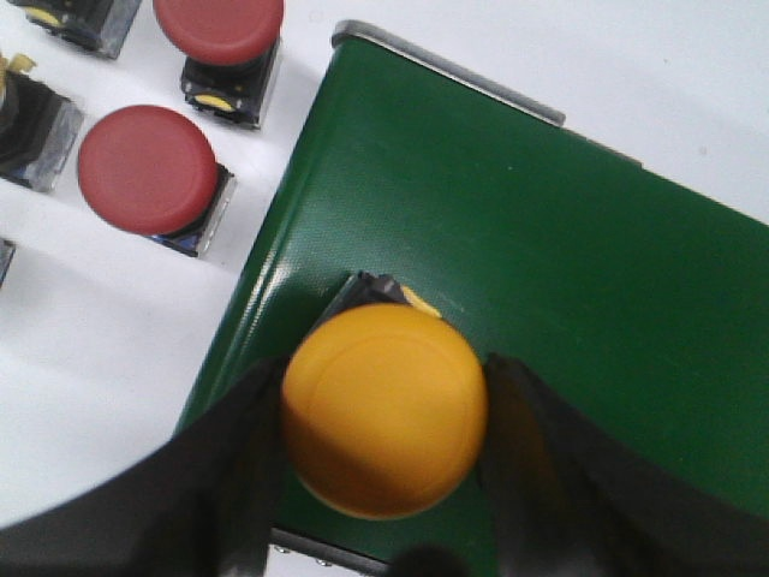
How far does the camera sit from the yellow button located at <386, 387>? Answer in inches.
4 inches

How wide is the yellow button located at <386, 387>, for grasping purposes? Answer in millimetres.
39 millimetres

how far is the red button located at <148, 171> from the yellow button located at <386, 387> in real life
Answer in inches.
4 inches

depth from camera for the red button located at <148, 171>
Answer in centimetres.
17 centimetres

